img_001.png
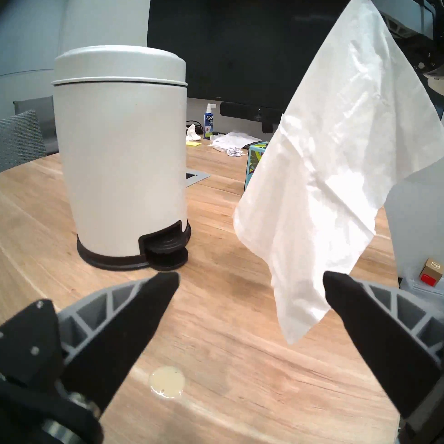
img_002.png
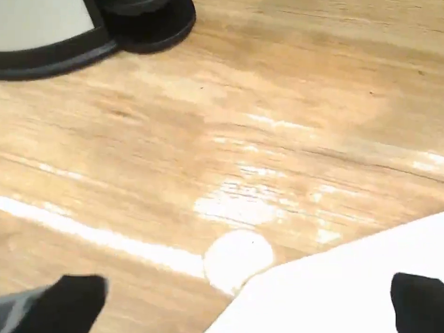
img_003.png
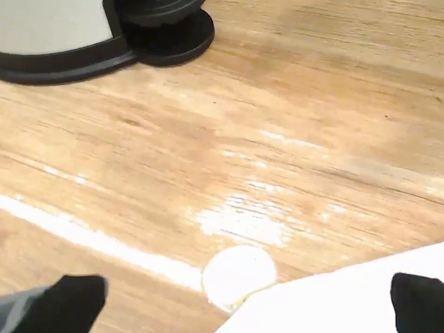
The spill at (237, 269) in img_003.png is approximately 3 cm in width.
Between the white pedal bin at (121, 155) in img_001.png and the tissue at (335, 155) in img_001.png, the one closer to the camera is the tissue.
